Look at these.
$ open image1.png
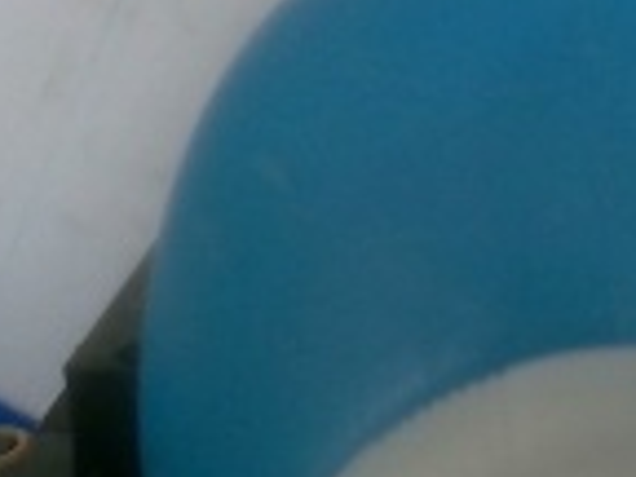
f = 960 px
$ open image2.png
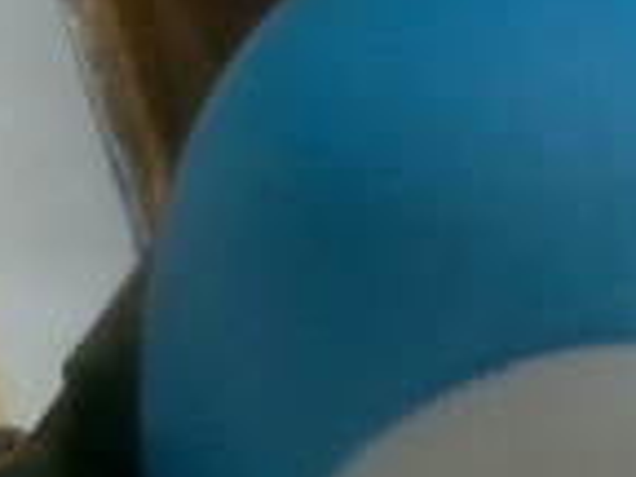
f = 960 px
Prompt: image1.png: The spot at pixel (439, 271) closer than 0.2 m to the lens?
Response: yes

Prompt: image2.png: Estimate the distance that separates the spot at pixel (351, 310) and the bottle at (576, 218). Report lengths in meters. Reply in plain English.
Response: They're about 0.020 m apart.

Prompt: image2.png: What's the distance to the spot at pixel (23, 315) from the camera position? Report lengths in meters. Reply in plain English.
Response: 0.334 m or so.

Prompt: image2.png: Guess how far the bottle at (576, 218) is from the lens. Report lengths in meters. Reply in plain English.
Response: The depth is 0.075 m.

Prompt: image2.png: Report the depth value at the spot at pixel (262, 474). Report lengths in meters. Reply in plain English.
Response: 0.082 m or so.

